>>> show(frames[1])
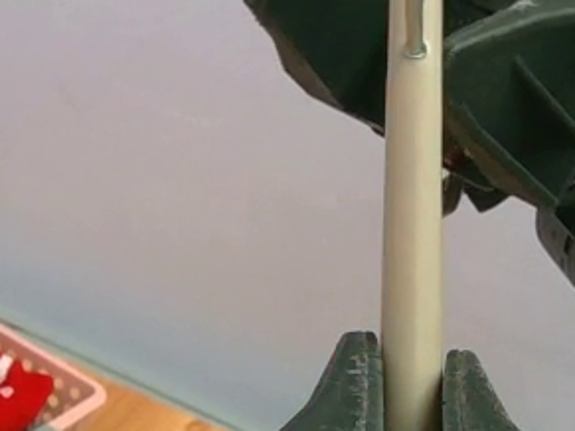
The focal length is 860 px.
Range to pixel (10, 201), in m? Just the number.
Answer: 0.905
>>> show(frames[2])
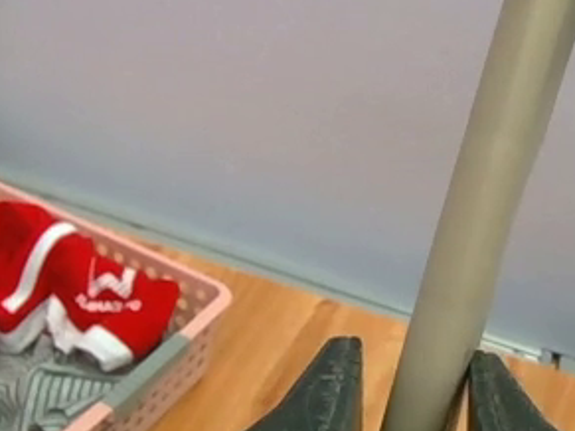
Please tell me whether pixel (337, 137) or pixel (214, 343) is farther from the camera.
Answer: pixel (337, 137)
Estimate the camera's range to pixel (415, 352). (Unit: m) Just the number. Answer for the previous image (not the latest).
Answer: 0.131
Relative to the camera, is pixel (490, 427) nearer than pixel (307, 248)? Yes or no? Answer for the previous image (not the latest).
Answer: yes
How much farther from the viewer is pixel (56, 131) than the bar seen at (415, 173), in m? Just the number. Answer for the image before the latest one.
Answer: 0.727
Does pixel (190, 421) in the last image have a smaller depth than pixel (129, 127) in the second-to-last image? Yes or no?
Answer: yes
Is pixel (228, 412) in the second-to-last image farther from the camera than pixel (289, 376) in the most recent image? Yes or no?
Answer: yes
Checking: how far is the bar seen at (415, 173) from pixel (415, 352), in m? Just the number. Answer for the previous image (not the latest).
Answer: 0.032
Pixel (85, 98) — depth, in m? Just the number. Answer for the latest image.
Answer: 0.891
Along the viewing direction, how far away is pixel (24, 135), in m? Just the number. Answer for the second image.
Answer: 0.939
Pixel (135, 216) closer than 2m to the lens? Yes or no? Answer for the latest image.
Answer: yes
